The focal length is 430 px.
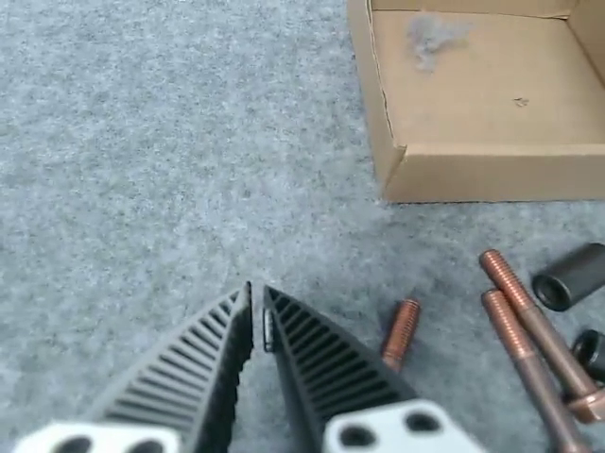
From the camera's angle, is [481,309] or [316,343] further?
[481,309]

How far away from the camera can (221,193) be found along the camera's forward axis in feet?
0.64

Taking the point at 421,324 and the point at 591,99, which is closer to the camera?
the point at 421,324

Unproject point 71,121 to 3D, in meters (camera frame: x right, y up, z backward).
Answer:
(-0.114, 0.054, -0.212)

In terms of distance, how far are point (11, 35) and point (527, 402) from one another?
31.4cm

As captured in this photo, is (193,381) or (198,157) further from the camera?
(198,157)

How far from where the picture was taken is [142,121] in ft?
0.70

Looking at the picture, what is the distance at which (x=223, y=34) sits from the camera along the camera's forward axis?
0.801 ft

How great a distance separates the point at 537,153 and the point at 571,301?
0.06 metres

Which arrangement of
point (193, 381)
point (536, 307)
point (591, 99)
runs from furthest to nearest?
1. point (591, 99)
2. point (536, 307)
3. point (193, 381)

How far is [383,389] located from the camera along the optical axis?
83 mm

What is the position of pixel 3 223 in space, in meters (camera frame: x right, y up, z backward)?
(-0.130, 0.003, -0.186)

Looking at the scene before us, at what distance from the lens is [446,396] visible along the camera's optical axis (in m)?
0.16

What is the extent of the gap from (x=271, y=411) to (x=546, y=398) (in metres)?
0.10

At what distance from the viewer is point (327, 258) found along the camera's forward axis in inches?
7.21

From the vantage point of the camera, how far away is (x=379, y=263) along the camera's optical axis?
0.599ft

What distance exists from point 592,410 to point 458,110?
0.481 ft

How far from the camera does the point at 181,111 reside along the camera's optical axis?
217mm

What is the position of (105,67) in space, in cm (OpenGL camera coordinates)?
(-10.5, 8.7, -22.9)

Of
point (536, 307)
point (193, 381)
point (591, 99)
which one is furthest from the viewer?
point (591, 99)

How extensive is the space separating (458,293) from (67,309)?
0.519ft

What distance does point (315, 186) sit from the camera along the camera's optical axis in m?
0.20

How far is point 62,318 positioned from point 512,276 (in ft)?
0.60
